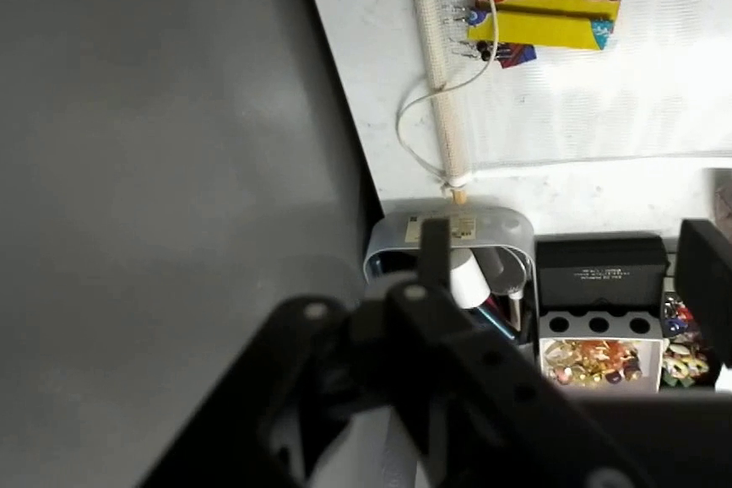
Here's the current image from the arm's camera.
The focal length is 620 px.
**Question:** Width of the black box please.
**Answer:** roughly 2.6 in

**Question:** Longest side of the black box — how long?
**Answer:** roughly 4.4 in

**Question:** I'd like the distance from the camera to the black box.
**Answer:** roughly 22.1 in

